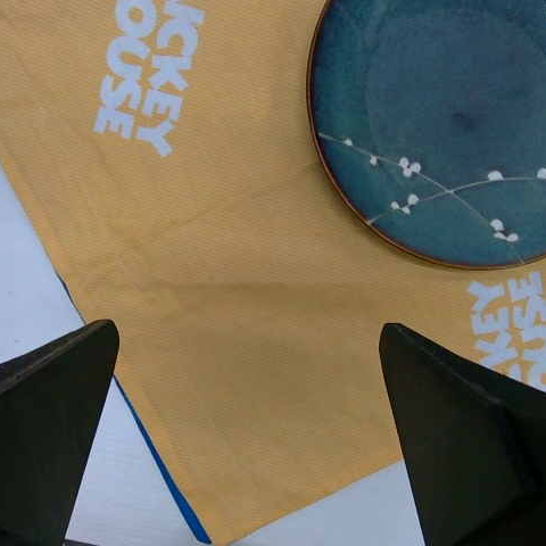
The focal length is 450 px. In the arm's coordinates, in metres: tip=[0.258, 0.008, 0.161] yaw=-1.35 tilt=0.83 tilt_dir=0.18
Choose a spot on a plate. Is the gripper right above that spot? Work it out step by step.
Plate: at (472, 122)
Going straight down, the gripper lands at: (249, 293)
Offset right in the image ~ 0.142 m
Offset up in the image ~ 0.111 m
Image right, in the arm's axes = (cos(yaw), sin(yaw)) = (cos(-1.35), sin(-1.35)) = (0.219, -0.976)
Image up, in the arm's axes = (-sin(yaw), cos(yaw)) = (0.976, 0.219)
Move = offset right * image right + offset up * image up = 0.142 * (0.219, -0.976) + 0.111 * (0.976, 0.219) = (0.139, -0.114) m
Goal = tip + move = (0.258, 0.008) + (0.139, -0.114) = (0.397, -0.106) m
Length of the move = sqrt(0.139**2 + (-0.114)**2) = 0.180 m
Lined up (within 0.02 m)? 0.180 >= 0.02, so no
